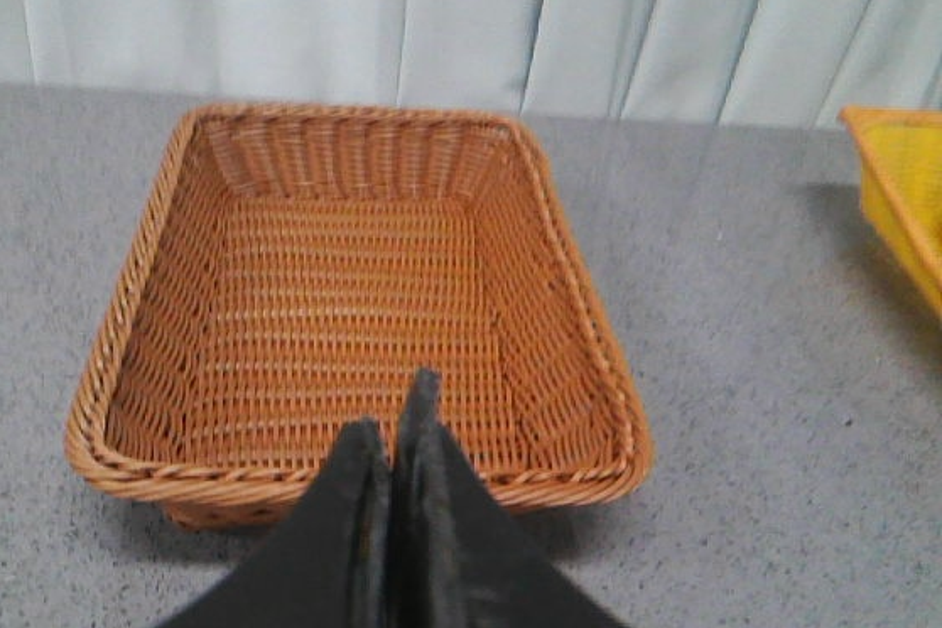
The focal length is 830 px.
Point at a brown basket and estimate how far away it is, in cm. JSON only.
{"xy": [324, 252], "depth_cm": 54.2}
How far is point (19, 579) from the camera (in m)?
0.354
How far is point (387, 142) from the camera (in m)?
0.586
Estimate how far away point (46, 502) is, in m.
0.386
